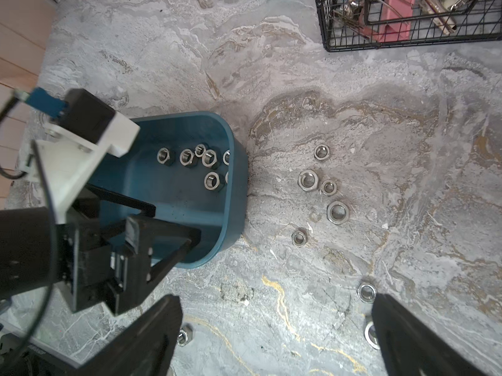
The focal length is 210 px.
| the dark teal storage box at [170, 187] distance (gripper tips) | 0.28 metres |
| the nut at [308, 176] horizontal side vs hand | right |
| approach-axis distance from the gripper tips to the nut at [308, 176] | 0.18 metres |
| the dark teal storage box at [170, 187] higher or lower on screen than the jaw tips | higher |
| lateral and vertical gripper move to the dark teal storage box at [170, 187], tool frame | left by 0.17 metres / down by 0.06 metres |
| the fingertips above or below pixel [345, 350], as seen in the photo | above |
